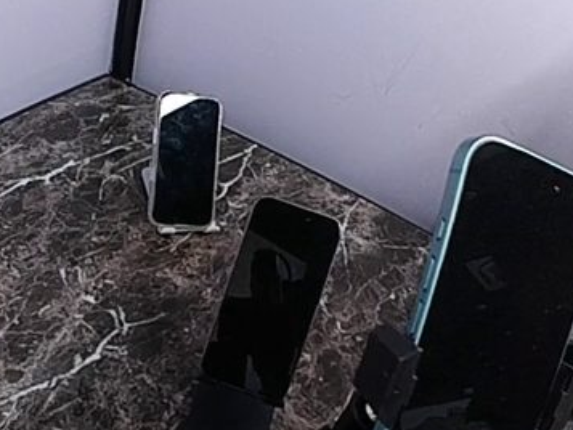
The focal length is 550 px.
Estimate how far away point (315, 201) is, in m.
0.729
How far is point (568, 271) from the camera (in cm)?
16.5
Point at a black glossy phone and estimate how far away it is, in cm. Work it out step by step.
Pixel: (289, 244)
Edge pixels: (240, 388), (302, 209)
Size in the image = sqrt((302 - 240)**2 + (388 - 209)**2) = 189 px
Physical size ~ 14.3 cm
Distance from the camera = focal length * physical size / size in the image = 550 * 14.3 / 189 = 41.6 cm
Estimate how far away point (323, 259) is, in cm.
40.6
